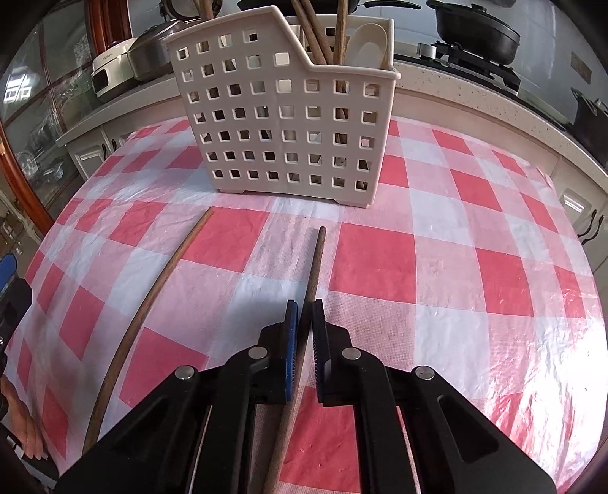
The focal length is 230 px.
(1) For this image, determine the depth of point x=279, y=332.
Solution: I'd estimate 9.5 centimetres.
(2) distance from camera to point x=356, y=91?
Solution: Depth: 10.7 centimetres.
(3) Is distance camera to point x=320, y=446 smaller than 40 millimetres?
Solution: Nope.
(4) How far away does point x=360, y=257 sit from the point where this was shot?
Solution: About 15.4 centimetres.
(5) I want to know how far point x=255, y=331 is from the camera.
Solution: It's 12.6 centimetres away.
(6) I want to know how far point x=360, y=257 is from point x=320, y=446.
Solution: Around 11.8 centimetres, point to point.
